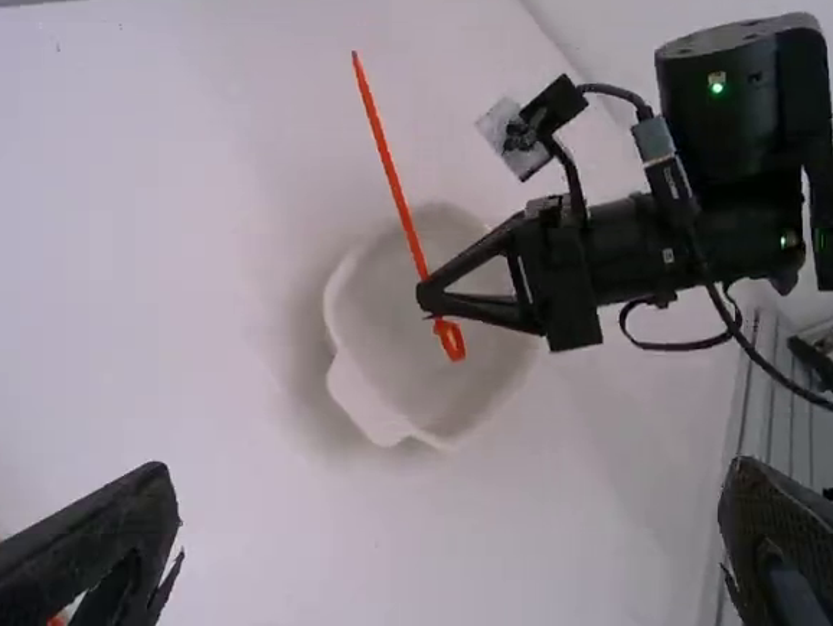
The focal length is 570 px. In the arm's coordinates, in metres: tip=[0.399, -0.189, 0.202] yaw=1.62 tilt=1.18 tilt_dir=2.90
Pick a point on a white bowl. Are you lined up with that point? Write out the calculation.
White bowl: at (362, 393)
Spot straight below the gripper: (153, 620)
Offset right in the picture ≈ 0.074 m
Offset up in the picture ≈ 0.115 m
Picture right, in the arm's axes = (cos(yaw), sin(yaw)) = (cos(1.62), sin(1.62)) = (-0.049, 0.999)
Picture up, in the arm's axes = (-sin(yaw), cos(yaw)) = (-0.999, -0.049)
Move = offset right * picture right + offset up * picture up = 0.074 * (-0.049, 0.999) + 0.115 * (-0.999, -0.049) = (-0.119, 0.068) m
Target = tip + move = (0.399, -0.189) + (-0.119, 0.068) = (0.280, -0.121) m
Length of the move = sqrt((-0.119)^2 + 0.068^2) = 0.137 m
Lined up (within 0.02 m)? 0.137 >= 0.02, so no
